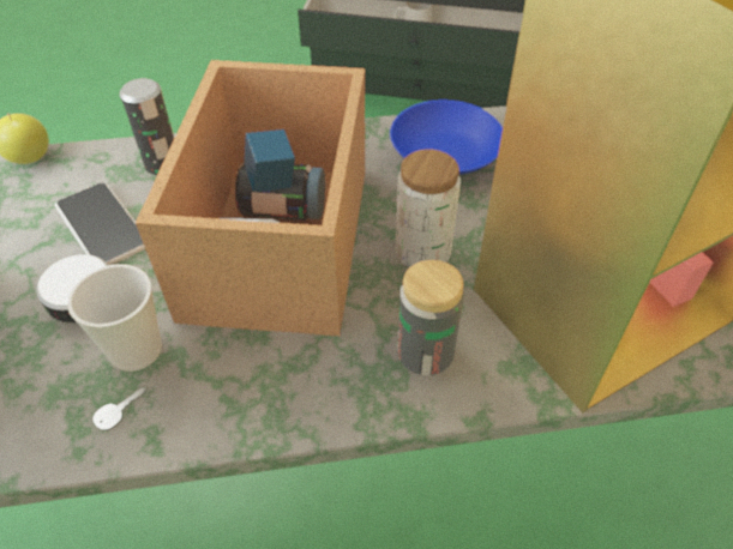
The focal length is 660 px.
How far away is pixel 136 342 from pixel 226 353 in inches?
4.04

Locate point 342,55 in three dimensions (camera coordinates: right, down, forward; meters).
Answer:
(-0.080, -0.732, 2.199)

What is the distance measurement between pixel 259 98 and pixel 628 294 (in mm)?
546

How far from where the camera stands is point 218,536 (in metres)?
1.378

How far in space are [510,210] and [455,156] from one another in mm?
328

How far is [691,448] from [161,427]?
4.129ft

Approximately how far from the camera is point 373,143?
40.06 inches

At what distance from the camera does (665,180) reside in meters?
0.483

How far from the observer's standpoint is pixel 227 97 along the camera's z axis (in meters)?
0.887

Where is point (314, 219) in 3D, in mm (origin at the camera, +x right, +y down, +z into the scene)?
(-70, -75, 905)

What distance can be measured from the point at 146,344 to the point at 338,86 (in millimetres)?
401

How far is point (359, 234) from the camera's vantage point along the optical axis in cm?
89.1

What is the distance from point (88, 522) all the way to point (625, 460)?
3.835 feet

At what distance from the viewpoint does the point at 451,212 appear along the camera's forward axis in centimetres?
78.0

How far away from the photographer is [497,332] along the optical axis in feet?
2.570

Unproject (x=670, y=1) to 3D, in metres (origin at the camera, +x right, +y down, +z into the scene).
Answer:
(0.197, -0.177, 0.421)

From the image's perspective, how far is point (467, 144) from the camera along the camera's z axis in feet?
3.308

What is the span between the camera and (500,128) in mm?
983
